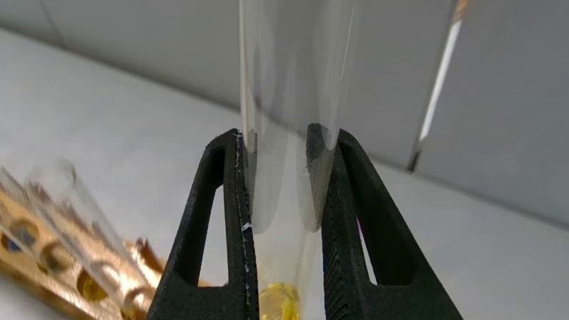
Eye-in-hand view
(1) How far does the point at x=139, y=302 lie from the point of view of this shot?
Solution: Close to 0.226 m.
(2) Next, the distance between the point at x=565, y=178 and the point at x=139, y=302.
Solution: Roughly 0.271 m in a straight line.
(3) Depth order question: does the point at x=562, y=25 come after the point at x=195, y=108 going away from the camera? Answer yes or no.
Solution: No
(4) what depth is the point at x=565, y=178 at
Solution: It's 0.310 m away.
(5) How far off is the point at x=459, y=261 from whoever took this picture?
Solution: Maybe 0.330 m.
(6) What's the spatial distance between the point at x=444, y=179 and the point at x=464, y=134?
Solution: About 0.052 m.
